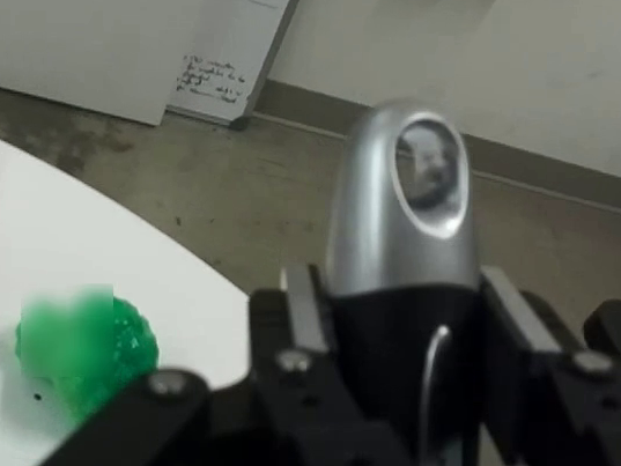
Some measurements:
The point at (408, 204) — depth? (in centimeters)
15.7 cm
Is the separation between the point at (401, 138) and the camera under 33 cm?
yes
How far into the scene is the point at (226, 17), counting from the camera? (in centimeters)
178.3 cm
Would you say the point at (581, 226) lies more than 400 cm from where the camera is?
no
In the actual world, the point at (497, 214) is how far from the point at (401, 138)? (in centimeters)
206.5 cm
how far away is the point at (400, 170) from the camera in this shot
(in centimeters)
15.9 cm
